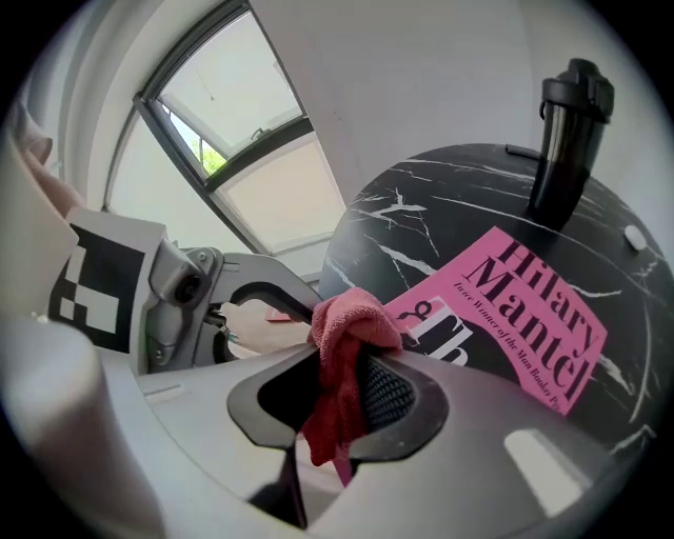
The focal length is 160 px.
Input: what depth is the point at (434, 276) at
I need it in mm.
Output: About 130 millimetres.
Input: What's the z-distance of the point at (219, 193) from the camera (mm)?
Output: About 1035 millimetres.
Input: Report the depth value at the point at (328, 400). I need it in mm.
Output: About 93 millimetres.
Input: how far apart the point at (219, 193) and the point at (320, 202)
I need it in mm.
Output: About 826 millimetres.
